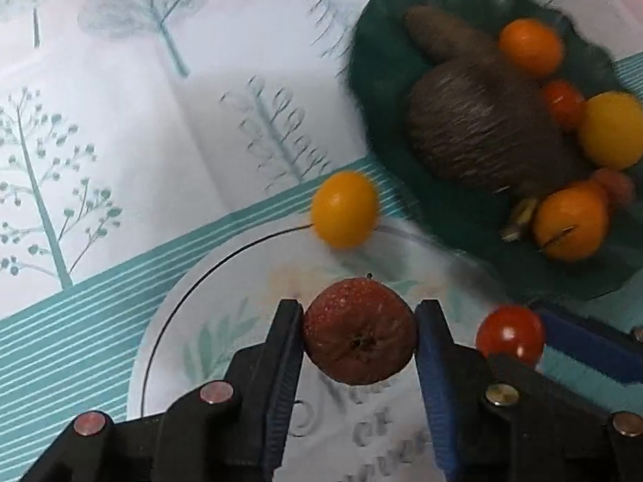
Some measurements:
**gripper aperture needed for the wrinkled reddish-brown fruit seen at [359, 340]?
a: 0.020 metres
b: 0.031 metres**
b

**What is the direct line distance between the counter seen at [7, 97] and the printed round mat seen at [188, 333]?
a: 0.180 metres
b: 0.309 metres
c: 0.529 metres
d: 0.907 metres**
a

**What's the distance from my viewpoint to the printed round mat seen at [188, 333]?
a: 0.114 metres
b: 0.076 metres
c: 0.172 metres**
c

